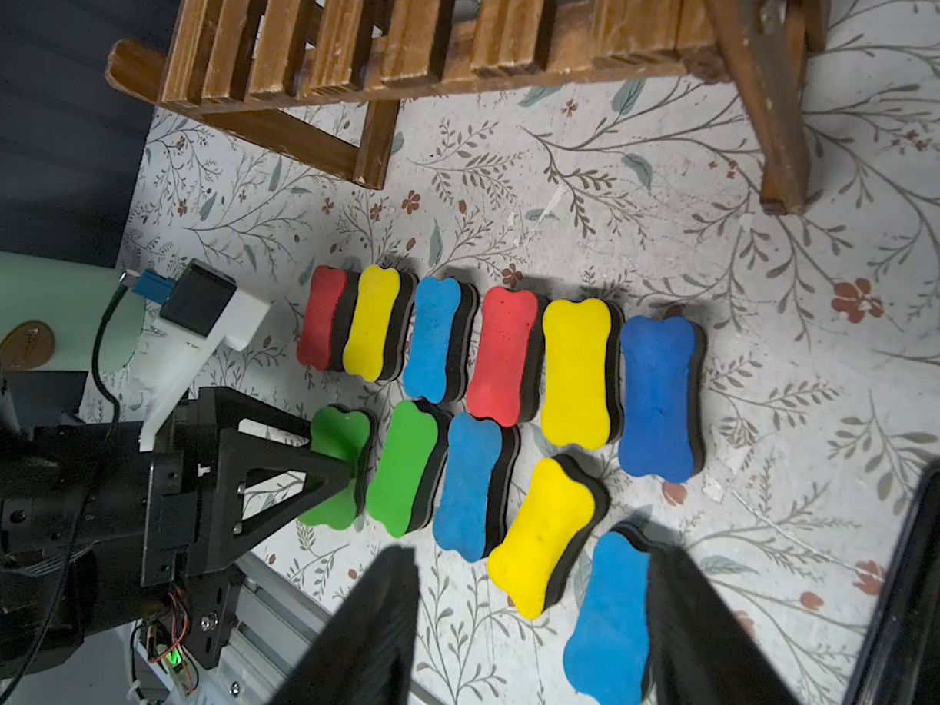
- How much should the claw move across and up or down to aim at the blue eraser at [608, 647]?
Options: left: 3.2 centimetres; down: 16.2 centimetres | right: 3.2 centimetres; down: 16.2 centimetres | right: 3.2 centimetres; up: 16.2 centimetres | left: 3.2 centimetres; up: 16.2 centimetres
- right: 3.2 centimetres; down: 16.2 centimetres
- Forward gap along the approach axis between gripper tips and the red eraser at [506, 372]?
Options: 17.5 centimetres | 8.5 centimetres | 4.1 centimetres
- 17.5 centimetres
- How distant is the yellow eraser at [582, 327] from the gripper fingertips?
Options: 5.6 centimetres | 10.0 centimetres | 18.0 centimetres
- 18.0 centimetres
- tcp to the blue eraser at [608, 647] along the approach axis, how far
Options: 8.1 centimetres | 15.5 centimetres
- 8.1 centimetres
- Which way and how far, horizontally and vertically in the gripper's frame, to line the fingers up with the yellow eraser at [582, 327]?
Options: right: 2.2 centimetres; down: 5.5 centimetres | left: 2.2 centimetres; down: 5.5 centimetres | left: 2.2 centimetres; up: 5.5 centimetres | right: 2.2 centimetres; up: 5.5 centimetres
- right: 2.2 centimetres; down: 5.5 centimetres
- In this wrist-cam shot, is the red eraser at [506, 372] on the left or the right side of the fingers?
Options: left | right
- left
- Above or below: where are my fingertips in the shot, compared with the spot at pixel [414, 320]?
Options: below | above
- below
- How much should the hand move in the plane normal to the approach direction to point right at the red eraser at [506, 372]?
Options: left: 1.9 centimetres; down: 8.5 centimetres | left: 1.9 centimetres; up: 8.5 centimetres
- left: 1.9 centimetres; down: 8.5 centimetres
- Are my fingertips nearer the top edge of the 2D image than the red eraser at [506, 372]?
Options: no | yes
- no
